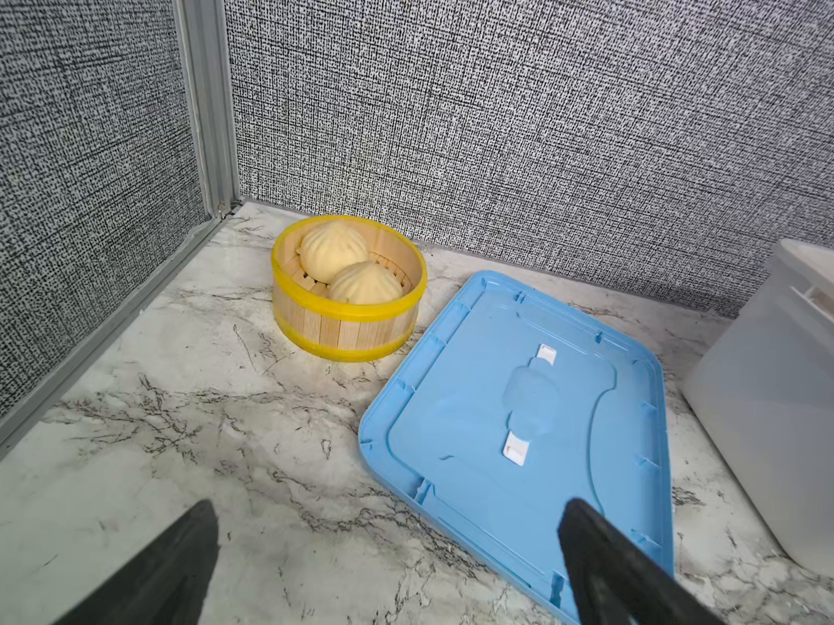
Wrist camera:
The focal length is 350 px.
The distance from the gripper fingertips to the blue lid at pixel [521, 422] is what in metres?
0.270

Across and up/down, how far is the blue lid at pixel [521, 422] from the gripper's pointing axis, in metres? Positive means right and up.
(0.129, -0.140)

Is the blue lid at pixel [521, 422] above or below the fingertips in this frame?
above

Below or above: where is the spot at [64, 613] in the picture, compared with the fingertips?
below

